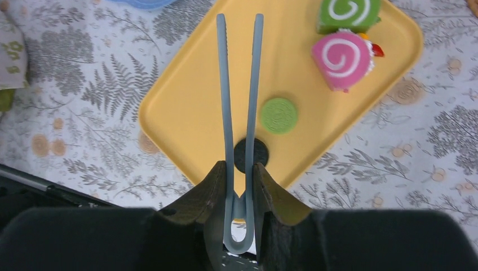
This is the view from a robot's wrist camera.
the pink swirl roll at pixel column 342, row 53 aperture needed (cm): 5.1
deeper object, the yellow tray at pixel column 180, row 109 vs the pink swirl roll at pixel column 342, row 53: yellow tray
